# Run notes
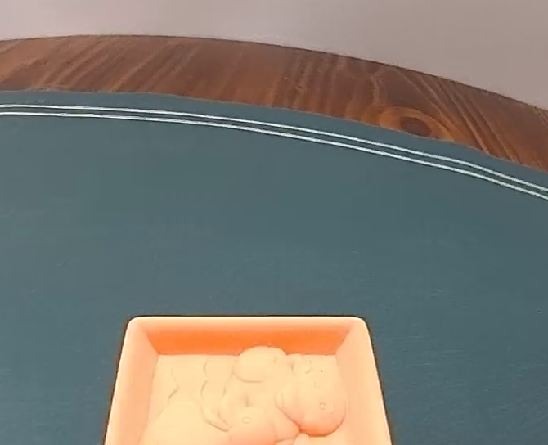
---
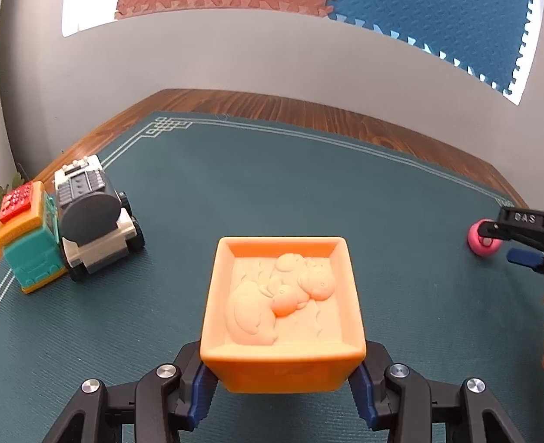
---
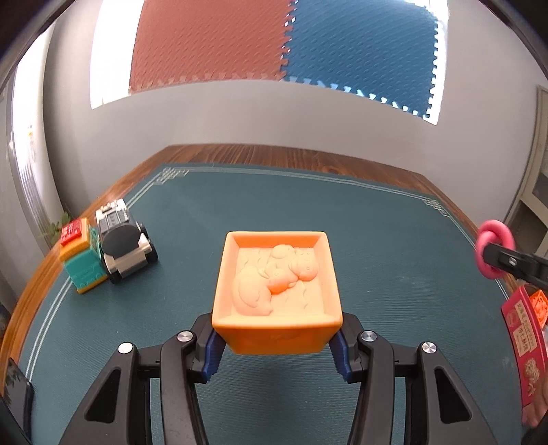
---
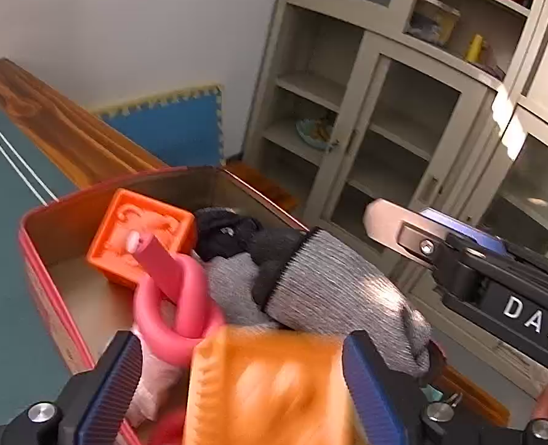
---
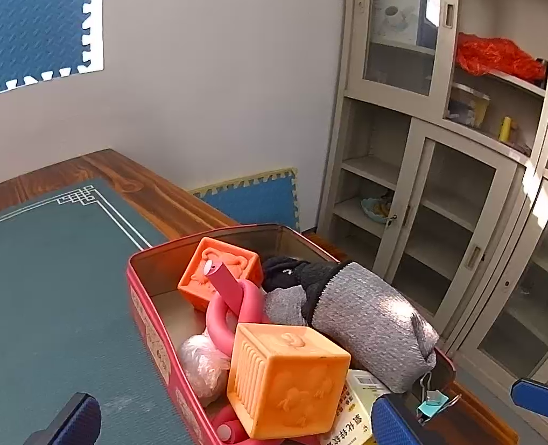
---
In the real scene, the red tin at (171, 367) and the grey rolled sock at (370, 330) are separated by 135 mm, point to point.
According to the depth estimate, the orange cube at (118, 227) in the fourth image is 227 mm from the camera.
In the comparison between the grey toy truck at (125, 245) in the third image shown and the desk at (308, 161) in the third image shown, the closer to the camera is the grey toy truck.
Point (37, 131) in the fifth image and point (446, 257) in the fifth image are 1596 mm apart.
